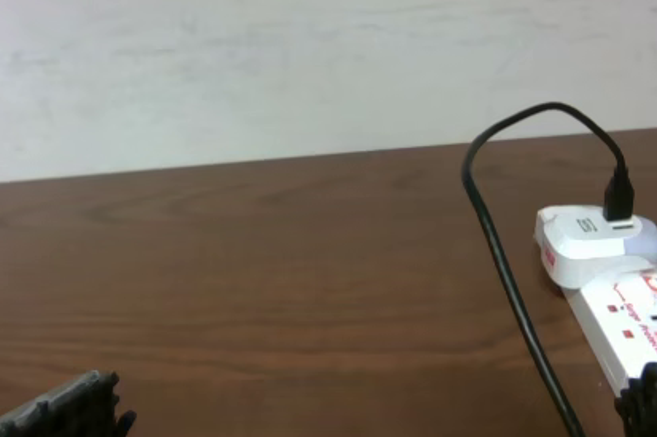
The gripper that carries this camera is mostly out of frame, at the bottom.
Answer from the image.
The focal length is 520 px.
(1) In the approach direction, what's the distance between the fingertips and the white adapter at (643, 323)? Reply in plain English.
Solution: The white adapter at (643, 323): 7.1 inches.
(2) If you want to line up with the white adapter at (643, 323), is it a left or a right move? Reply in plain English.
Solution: Right, no doubt.
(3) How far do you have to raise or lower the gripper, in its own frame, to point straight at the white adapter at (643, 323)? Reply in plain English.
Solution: It's 4.1 inches down in the gripper's frame.
